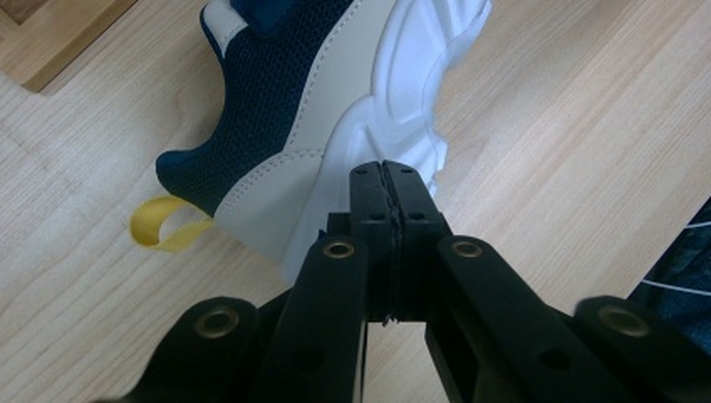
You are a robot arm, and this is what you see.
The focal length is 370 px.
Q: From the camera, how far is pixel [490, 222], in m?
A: The camera sees pixel [490, 222] at a depth of 0.201m.
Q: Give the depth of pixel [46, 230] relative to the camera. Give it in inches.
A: Pixel [46, 230] sits 6.9in from the camera.
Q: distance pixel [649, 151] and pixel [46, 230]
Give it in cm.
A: The straight-line distance between pixel [649, 151] and pixel [46, 230] is 32.9cm.
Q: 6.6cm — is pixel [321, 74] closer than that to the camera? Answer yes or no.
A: No.
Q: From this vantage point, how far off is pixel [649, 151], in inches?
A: Measured from the camera, pixel [649, 151] is 8.4in away.
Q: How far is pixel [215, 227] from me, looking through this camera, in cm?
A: Pixel [215, 227] lies at roughly 18.5cm from the camera.
